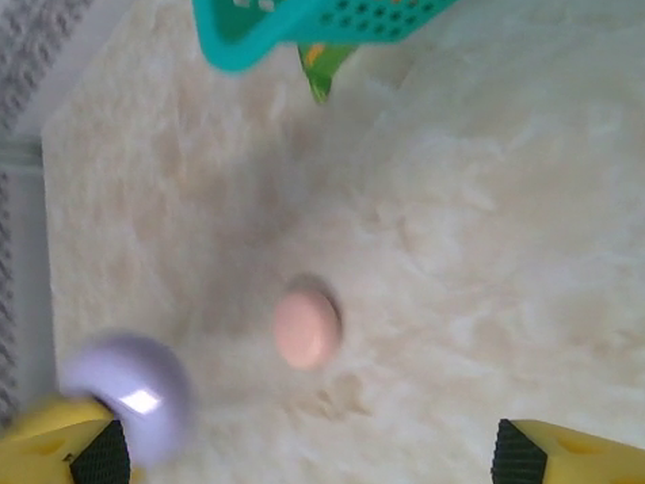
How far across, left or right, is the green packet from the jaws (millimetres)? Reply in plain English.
Close to 9mm to the right.
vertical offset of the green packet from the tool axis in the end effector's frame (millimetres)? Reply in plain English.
Looks like 33mm up.
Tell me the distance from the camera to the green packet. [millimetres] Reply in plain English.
I'd say 326mm.
